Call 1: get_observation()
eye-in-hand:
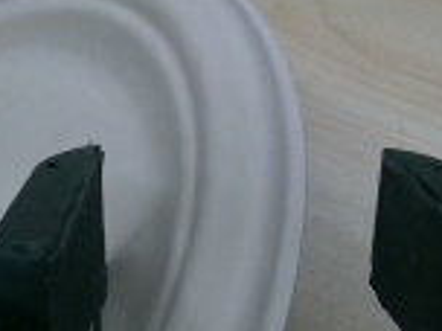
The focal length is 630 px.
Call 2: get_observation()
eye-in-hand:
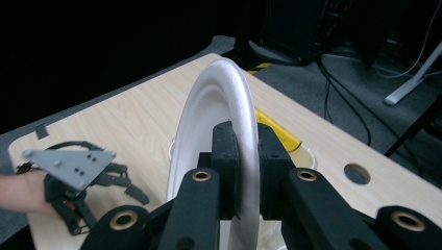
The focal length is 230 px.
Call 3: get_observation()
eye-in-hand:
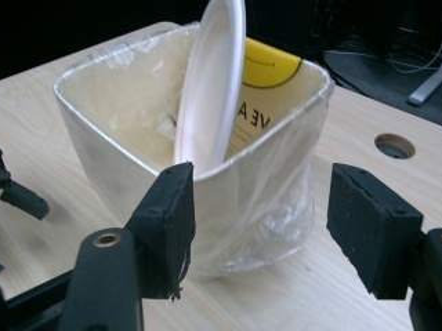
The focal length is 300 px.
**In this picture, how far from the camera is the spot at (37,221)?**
Somewhere near 0.308m.

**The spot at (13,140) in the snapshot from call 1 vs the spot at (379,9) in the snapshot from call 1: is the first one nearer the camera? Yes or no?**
Yes.

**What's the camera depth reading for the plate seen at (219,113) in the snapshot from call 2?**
Maybe 0.170m.

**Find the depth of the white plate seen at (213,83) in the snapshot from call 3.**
It's about 0.276m away.

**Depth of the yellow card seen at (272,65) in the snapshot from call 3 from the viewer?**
Around 0.248m.

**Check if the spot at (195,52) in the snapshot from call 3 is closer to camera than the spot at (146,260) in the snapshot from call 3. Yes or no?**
No.

